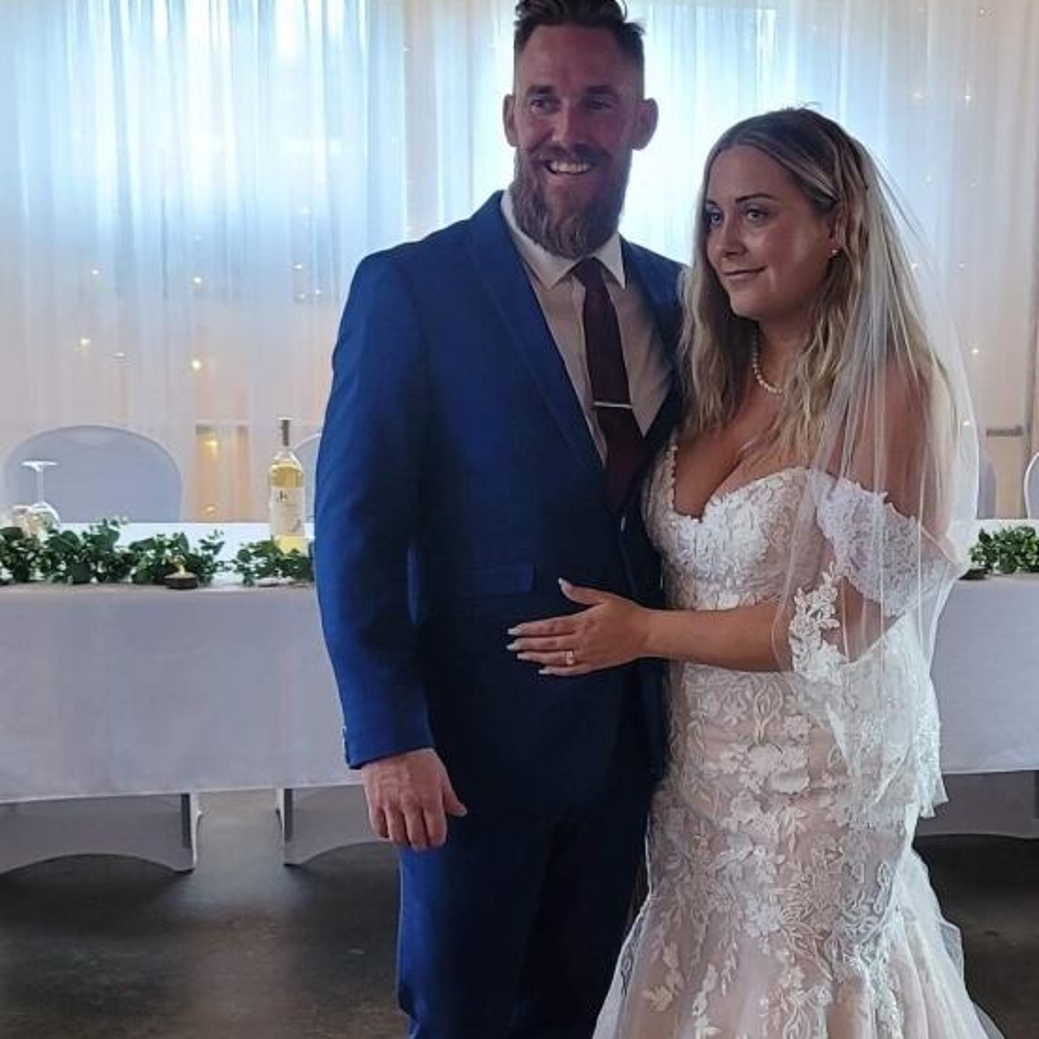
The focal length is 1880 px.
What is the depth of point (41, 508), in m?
3.836
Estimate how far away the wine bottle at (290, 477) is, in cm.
387.7
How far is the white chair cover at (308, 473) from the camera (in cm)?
533.2
